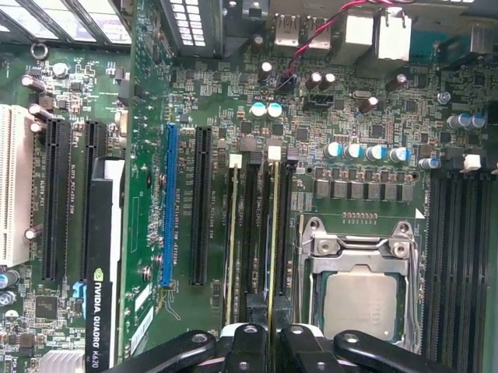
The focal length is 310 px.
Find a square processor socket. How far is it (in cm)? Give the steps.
Location: (359, 298)
Opposite edges: (324, 301), (396, 302)
Size in pixels = √((396 - 324)² + (302 - 301)²) = 72 px
Physical size ≈ 4.4 cm
Depth = focal length × physical size / size in pixels = 310 × 4.4 / 72 = 18.9 cm
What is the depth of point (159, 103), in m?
0.144
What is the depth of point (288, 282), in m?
0.184
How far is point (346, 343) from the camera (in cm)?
9.8
